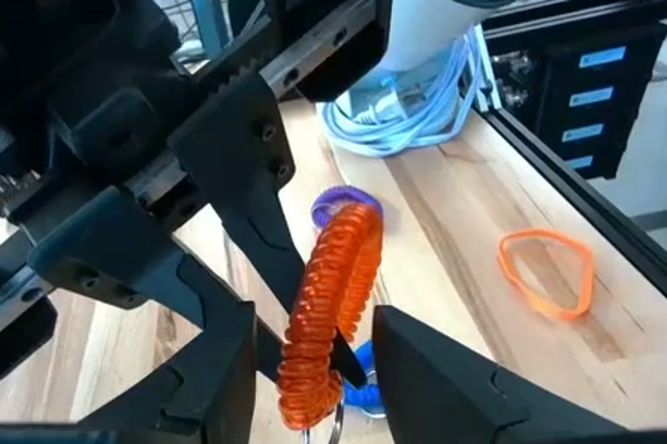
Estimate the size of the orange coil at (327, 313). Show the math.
Real size ≈ 5.3 cm
Edges: (294, 428), (360, 204)
Apparent size = √((360 − 294)² + (428 − 204)²) = 234 px
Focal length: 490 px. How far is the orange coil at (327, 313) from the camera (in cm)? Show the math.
Distance from the camera = focal length × real size / apparent size = 490 × 5.3 / 234 = 11.1 cm
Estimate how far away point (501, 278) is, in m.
0.27
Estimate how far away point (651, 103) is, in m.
1.94
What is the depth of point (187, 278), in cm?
12.4
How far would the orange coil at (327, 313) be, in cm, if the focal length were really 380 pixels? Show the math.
Distance from the camera = focal length × real size / apparent size = 380 × 5.3 / 234 = 8.6 cm
